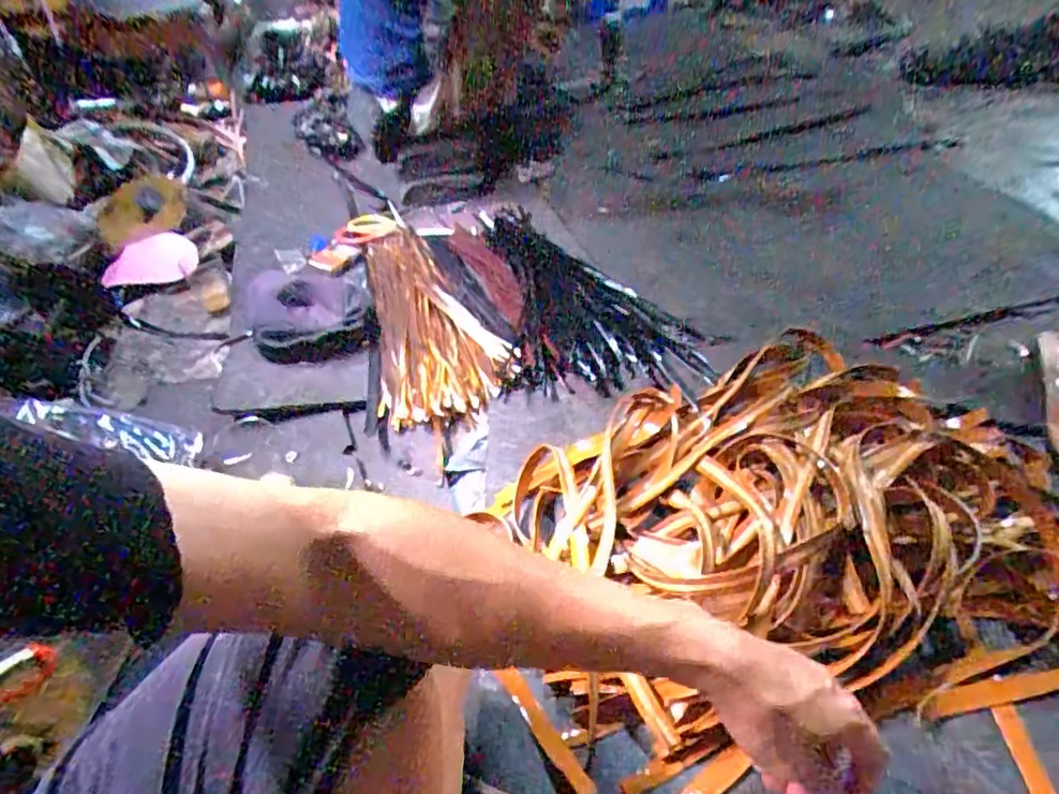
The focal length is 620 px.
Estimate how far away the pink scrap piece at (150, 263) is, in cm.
112.4
